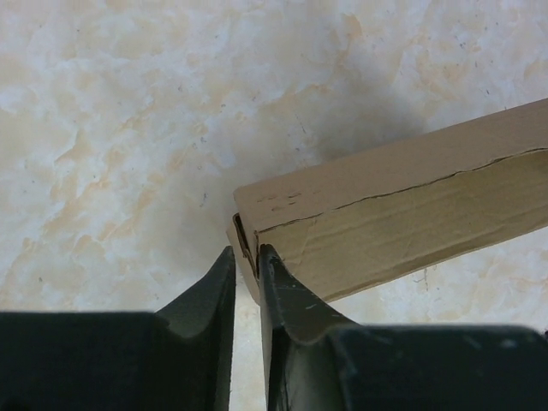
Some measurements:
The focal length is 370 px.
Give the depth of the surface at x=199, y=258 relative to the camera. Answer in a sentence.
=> Looking through the camera, the surface at x=199, y=258 is about 253 mm away.
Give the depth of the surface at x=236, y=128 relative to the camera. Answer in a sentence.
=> Looking through the camera, the surface at x=236, y=128 is about 259 mm away.
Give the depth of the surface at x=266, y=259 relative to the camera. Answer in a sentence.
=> Looking through the camera, the surface at x=266, y=259 is about 127 mm away.
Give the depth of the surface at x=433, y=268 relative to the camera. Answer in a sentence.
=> Looking through the camera, the surface at x=433, y=268 is about 283 mm away.
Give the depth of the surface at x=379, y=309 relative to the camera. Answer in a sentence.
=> Looking through the camera, the surface at x=379, y=309 is about 275 mm away.
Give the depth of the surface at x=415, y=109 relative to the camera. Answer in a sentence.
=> Looking through the camera, the surface at x=415, y=109 is about 283 mm away.
